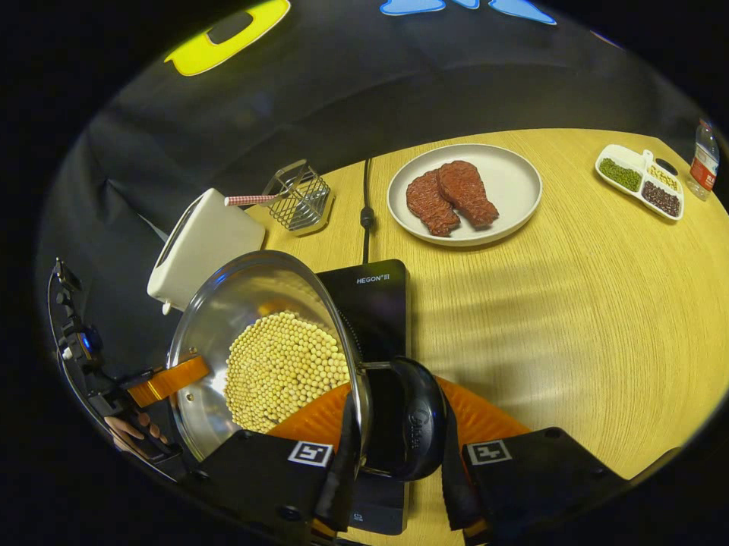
Q1. Depth order question: does the black induction cooktop at (377, 293) come after the white plate at (517, 182) going away from the camera?
A1. no

Q2. Tell me the distance between the camera and pixel (436, 306). Measure in cm. Just the number.
A2. 24.4

Q3. From this vantage point, how far off is pixel (269, 356) (cm)? Just the number.
A3. 21.6

Q4. Pixel (418, 403) closer than 20cm to the lens?
A4. yes

Q5. does pixel (505, 249) exceed 15cm in distance from the camera
A5. yes

Q6. What distance is pixel (406, 331) from the camera at (cm)? Just the number.
A6. 19.1

